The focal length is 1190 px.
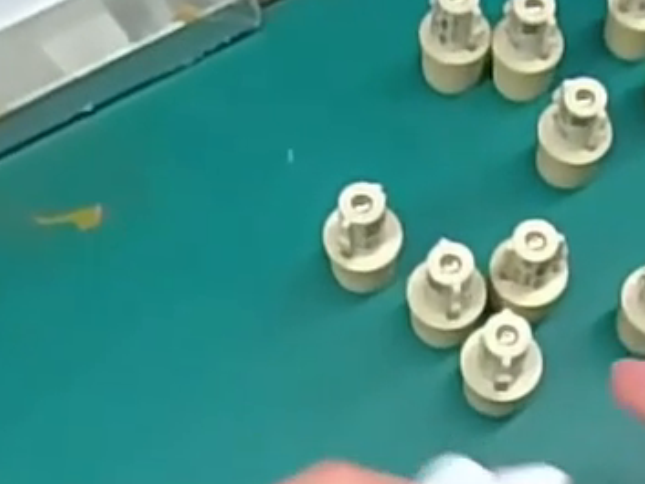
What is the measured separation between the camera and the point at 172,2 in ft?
1.349

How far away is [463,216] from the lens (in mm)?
399

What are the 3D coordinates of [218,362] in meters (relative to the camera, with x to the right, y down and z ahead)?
(-0.034, 0.040, 0.400)

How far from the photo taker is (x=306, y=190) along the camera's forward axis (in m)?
0.406

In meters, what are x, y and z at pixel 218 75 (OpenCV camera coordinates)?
(-0.035, -0.057, 0.422)

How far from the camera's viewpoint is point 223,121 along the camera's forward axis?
41.6 cm

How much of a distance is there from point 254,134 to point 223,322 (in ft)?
0.215

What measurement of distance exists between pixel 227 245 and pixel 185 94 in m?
0.057

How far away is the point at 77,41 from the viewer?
0.407 m

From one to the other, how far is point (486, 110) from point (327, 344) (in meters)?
0.101

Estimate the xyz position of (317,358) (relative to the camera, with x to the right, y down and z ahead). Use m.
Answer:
(-0.002, 0.038, 0.391)

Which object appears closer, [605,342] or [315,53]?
[605,342]

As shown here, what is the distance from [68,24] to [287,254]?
4.14 inches

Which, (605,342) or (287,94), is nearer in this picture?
(605,342)

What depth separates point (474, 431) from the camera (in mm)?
370

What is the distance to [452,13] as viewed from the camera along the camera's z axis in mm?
387

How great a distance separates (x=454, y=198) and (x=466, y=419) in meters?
0.078

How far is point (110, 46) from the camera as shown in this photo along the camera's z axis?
0.407 m

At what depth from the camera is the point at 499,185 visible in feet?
1.326

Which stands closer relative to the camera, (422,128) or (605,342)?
(605,342)

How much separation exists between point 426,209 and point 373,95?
4.6 cm
